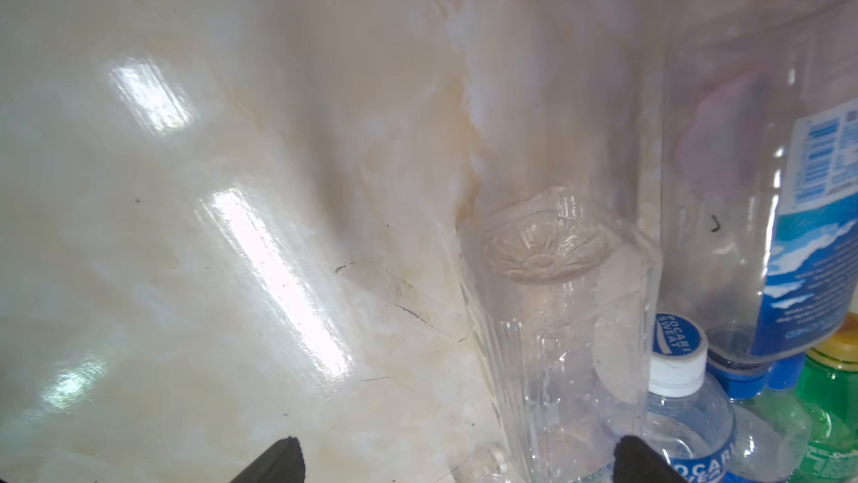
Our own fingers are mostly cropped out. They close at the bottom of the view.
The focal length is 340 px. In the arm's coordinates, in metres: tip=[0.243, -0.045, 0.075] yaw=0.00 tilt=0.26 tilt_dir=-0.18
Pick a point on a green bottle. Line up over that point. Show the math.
Green bottle: pixel (838, 397)
Spot straight below the gripper: (412, 308)
Error right in the image ≈ 0.243 m
Error up in the image ≈ -0.073 m
Image right, in the arm's axes = (cos(yaw), sin(yaw)) = (cos(0.00), sin(0.00)) = (1.000, 0.000)
Image up, in the arm's axes = (-sin(yaw), cos(yaw)) = (0.000, 1.000)
Move = error right · image right + error up · image up = 0.243 · (1.000, 0.000) + (-0.073) · (0.000, 1.000) = (0.243, -0.073) m
Goal = tip + move = (0.243, -0.045) + (0.243, -0.073) = (0.486, -0.118) m
Length of the move = √(0.243² + (-0.073)²) = 0.254 m
Lined up to begin with (within 0.02 m)? 0.254 ≥ 0.02, so no
